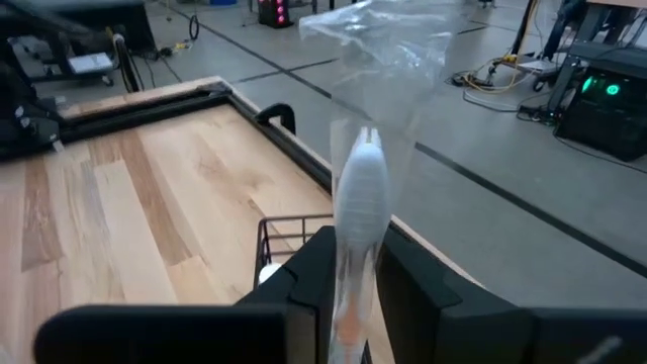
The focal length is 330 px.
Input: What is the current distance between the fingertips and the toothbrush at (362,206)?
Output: 1.0 in
